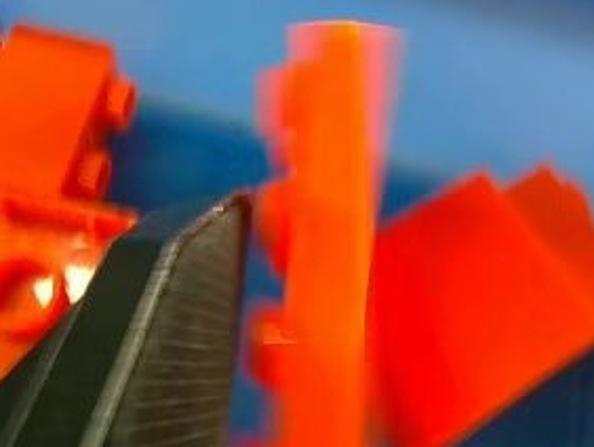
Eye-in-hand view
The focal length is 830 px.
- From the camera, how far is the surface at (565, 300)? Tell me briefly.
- The distance between the lens and the surface at (565, 300) is 12.5 cm.
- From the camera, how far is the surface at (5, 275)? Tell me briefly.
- The distance between the lens and the surface at (5, 275) is 12.6 cm.
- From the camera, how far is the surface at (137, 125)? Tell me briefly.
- The distance between the lens and the surface at (137, 125) is 15.0 cm.
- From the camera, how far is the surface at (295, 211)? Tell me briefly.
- The distance between the lens and the surface at (295, 211) is 9.9 cm.
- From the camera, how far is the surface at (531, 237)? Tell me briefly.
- The distance between the lens and the surface at (531, 237) is 13.0 cm.
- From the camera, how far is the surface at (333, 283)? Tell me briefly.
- The distance between the lens and the surface at (333, 283) is 9.6 cm.
